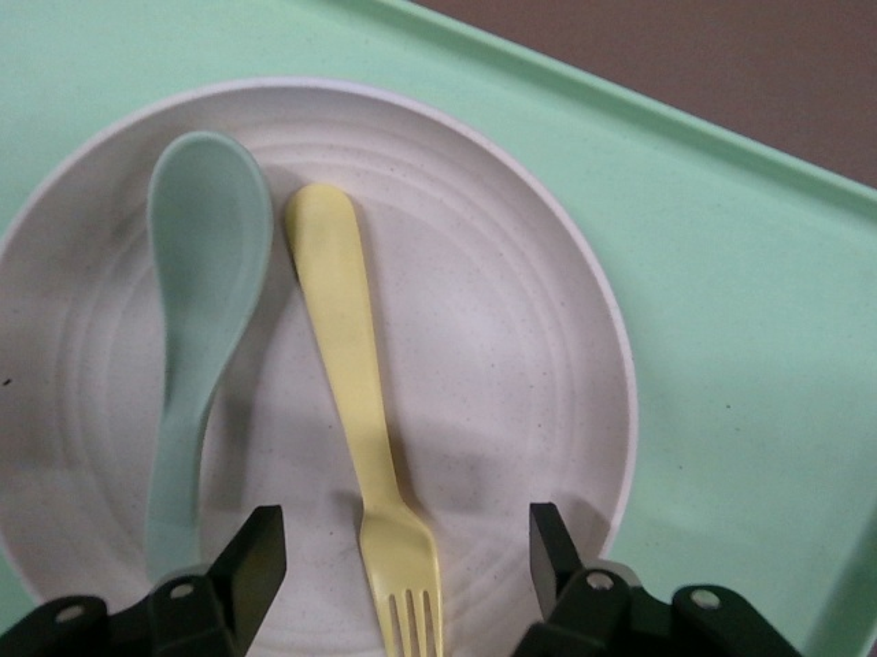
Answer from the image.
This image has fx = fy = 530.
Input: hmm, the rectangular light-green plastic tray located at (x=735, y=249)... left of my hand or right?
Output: Right.
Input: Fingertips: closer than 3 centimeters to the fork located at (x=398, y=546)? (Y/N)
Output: Y.
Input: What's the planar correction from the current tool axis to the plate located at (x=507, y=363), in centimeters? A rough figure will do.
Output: Right: 3 centimeters, then up: 5 centimeters.
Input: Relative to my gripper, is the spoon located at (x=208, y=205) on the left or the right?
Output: Left.
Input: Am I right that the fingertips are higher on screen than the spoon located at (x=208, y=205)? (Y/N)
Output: N.
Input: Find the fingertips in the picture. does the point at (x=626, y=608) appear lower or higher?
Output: Lower.
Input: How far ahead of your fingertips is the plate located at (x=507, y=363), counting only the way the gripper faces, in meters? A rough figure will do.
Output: About 0.02 meters.
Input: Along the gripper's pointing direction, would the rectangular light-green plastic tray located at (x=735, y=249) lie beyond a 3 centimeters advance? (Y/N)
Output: N.
